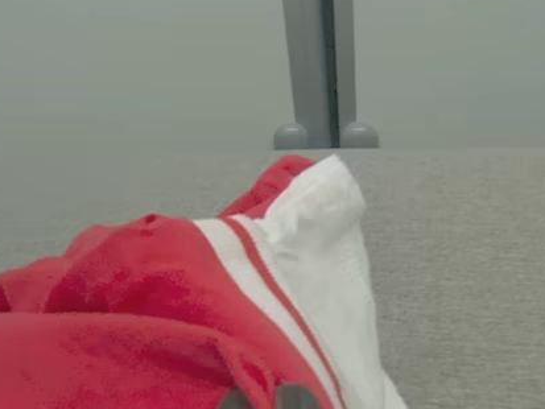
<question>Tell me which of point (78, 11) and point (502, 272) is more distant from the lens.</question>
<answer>point (78, 11)</answer>
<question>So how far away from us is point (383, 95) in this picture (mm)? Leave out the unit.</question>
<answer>707</answer>
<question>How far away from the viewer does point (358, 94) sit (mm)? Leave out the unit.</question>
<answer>712</answer>
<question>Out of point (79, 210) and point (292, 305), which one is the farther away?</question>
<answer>point (79, 210)</answer>
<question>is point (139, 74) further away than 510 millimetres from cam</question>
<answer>Yes</answer>
